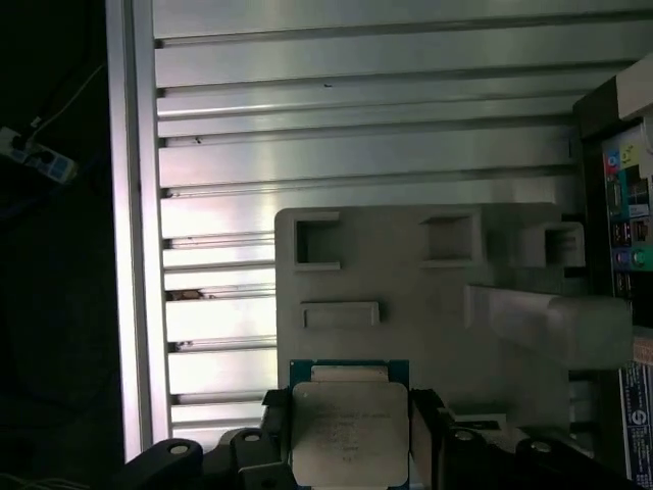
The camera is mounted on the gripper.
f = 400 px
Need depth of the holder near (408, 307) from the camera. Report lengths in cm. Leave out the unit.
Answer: 30.2
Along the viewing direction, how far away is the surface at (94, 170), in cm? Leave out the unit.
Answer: 113.6
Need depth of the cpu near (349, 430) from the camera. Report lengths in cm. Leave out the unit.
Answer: 14.2
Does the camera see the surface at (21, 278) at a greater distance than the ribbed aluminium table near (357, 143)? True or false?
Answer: true
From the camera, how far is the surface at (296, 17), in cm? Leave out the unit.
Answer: 31.6
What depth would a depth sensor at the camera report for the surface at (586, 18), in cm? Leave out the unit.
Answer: 31.4
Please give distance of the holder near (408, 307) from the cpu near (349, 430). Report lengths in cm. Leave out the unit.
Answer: 17.0
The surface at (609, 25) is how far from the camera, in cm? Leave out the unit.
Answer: 31.3
